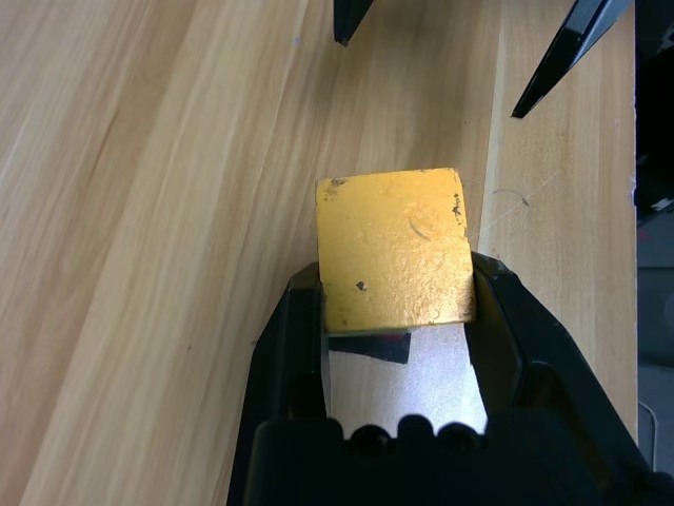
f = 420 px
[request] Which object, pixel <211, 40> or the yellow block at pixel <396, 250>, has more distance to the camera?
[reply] Pixel <211, 40>.
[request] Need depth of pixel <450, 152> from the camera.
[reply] 26.5 centimetres.
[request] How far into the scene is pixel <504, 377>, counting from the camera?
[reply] 8.8 centimetres.
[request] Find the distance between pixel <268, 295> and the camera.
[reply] 24.5 centimetres.
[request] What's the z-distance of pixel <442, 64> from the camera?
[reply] 28.2 centimetres.
